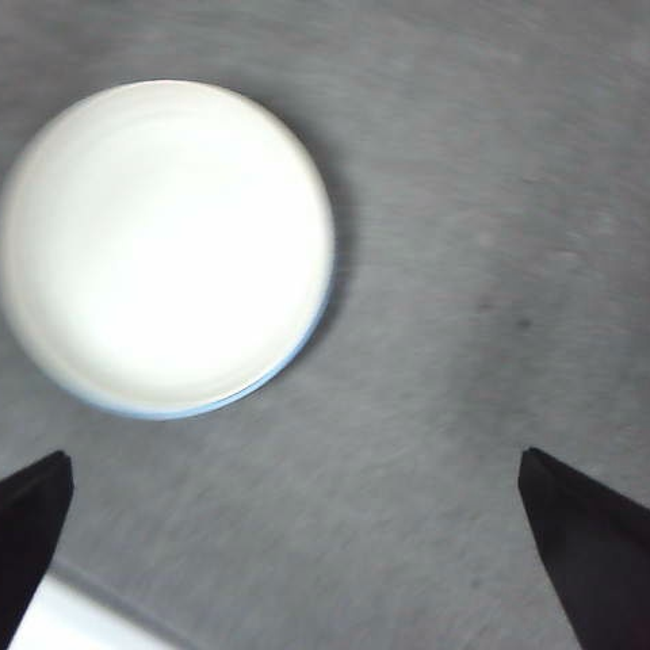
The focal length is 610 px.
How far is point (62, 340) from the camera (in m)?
0.38
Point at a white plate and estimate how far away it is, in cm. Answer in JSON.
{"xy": [163, 243], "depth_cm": 39.2}
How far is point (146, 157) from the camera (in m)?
0.40
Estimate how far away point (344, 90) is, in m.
0.40
